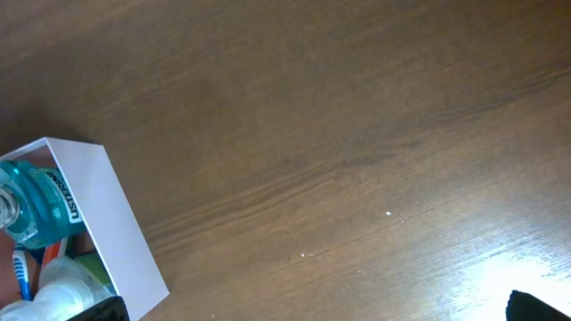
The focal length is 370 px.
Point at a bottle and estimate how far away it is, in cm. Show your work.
Location: (21, 203)
Endpoints: (16, 162), (16, 241)
Apparent span = 241 - 162 = 79 px
Actual span ≈ 6.5 cm
Distance = focal length * actual span / apparent span = 370 * 6.5 / 79 = 30.4 cm
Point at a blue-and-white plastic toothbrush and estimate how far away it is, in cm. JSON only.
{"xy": [24, 265], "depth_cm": 34.0}
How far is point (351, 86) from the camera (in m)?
0.41
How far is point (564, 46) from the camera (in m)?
0.41
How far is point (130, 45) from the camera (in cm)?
41.9
